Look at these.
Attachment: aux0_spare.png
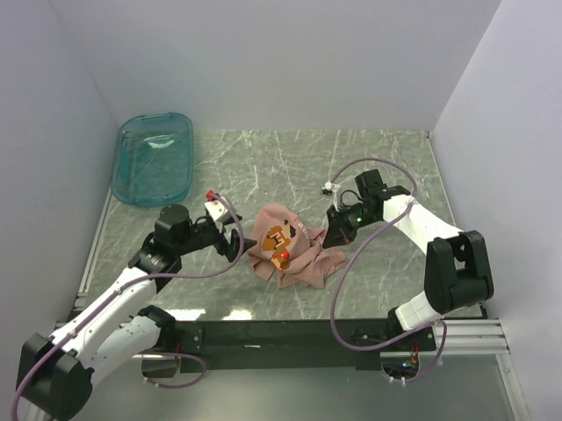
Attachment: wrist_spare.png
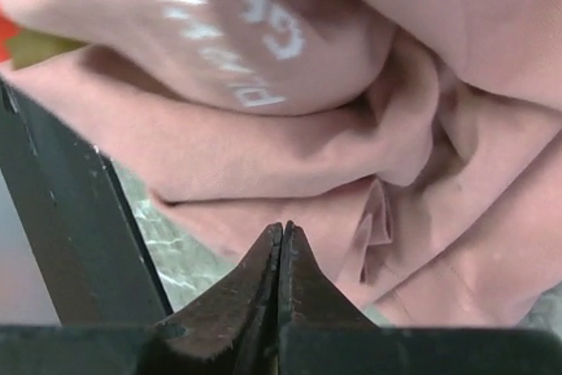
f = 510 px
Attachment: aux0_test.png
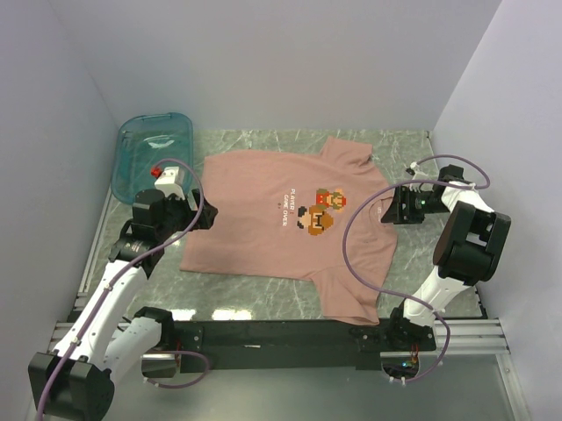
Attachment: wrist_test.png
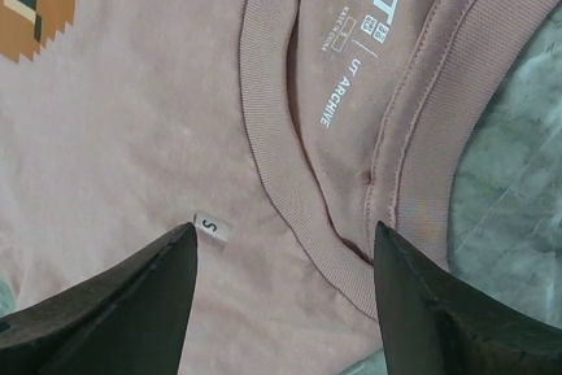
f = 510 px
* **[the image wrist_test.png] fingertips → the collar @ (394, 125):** 5.1cm
